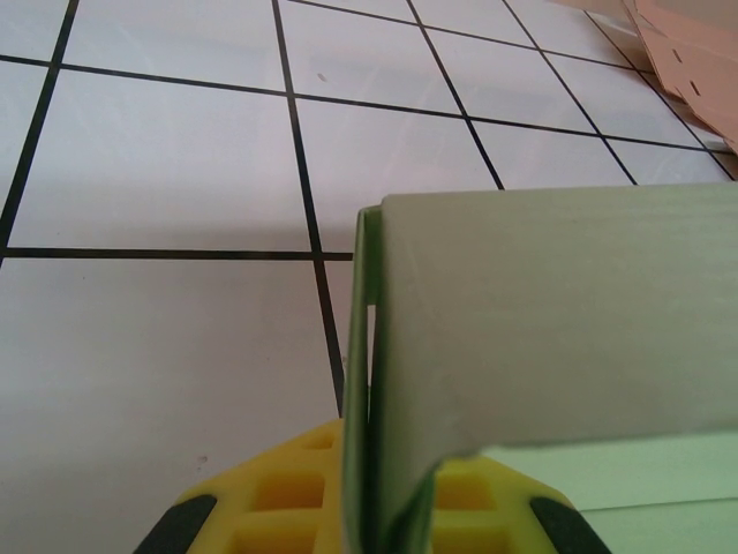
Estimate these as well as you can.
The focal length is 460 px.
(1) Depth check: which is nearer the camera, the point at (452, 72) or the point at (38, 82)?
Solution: the point at (38, 82)
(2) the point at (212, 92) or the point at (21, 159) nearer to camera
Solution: the point at (21, 159)
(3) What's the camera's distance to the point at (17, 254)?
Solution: roughly 5.5 inches
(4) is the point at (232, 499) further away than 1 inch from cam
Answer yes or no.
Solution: yes
